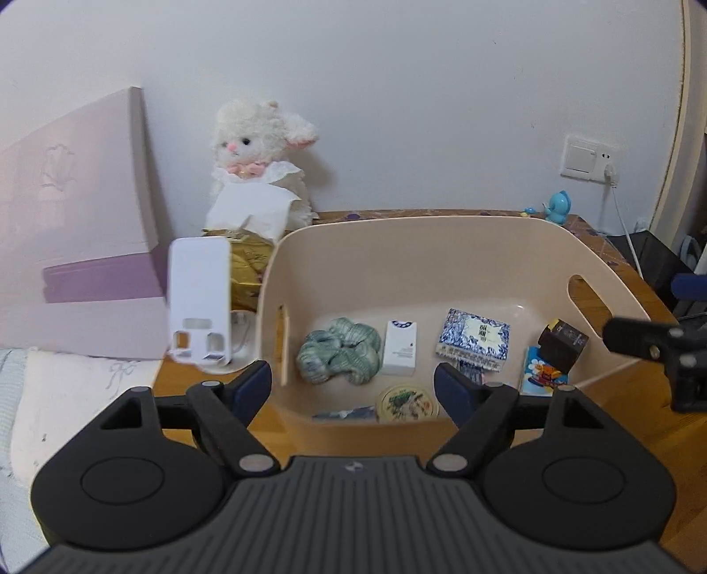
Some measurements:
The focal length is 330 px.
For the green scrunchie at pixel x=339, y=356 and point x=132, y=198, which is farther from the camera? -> Point x=132, y=198.
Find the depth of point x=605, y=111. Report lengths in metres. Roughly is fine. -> 0.45 metres.
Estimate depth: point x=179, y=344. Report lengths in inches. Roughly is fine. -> 11 inches.
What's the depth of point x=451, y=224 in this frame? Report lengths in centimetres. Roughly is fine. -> 31 centimetres.
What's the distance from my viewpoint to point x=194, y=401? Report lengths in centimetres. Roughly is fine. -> 9 centimetres.
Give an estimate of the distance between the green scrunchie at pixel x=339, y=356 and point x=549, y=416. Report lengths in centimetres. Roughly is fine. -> 23 centimetres.
